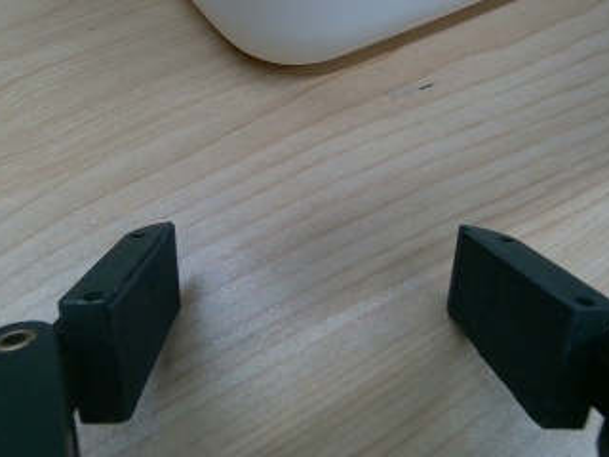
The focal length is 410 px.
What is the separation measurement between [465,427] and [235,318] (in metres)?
0.060

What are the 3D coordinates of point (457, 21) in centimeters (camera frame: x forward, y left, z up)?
(16.8, -6.1, 8.2)

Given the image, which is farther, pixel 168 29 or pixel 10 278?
pixel 168 29

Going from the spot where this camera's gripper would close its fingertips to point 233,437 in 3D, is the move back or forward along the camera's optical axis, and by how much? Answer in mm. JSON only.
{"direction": "back", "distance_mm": 21}

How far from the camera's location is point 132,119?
5.25 inches

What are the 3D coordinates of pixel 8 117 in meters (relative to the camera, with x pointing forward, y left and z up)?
(0.130, 0.098, 0.037)

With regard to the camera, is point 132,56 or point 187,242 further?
point 132,56

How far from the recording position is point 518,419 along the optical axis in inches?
3.87

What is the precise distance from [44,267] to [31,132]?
50 mm

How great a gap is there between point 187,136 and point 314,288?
0.212ft

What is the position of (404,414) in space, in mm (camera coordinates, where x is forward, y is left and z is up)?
(98, -23, -43)

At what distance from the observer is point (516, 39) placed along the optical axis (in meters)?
0.165

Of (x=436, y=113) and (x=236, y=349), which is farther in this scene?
(x=436, y=113)

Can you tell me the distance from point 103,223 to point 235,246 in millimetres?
39

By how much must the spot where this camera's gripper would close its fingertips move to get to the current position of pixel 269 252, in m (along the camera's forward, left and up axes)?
(0.001, 0.011, 0.001)

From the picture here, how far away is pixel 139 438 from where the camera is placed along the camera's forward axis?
0.091 meters

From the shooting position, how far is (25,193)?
0.117 meters

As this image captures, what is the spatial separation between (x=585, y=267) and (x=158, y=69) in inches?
5.84

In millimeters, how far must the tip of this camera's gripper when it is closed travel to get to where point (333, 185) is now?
25

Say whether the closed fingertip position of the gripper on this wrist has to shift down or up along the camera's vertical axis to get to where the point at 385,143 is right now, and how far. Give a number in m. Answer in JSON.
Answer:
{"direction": "up", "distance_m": 0.035}

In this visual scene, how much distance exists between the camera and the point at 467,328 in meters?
0.099

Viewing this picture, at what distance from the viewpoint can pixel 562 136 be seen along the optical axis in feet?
0.465

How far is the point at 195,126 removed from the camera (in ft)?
0.438

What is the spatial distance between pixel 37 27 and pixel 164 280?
13.5cm

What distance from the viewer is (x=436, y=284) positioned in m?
0.114
